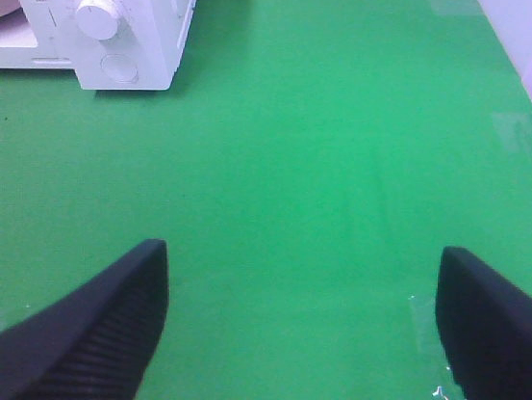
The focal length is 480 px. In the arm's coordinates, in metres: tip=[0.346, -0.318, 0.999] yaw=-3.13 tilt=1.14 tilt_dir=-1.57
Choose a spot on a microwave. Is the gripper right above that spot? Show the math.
Microwave: at (126, 10)
Spot straight below the gripper: below the picture
Error right in the picture: about -0.154 m
Error up in the picture: about 0.339 m
Picture right, in the arm's axes = (cos(yaw), sin(yaw)) = (cos(-3.13), sin(-3.13)) = (-1.000, -0.012)
Picture up, in the arm's axes = (-sin(yaw), cos(yaw)) = (0.012, -1.000)
Move = error right * picture right + error up * picture up = -0.154 * (-1.000, -0.012) + 0.339 * (0.012, -1.000) = (0.158, -0.337) m
New position = tip + move = (0.346, -0.318) + (0.158, -0.337) = (0.504, -0.655) m
Length of the move = sqrt(0.158^2 + (-0.337)^2) = 0.372 m
Lined up (within 0.02 m)? 0.372 >= 0.02, so no
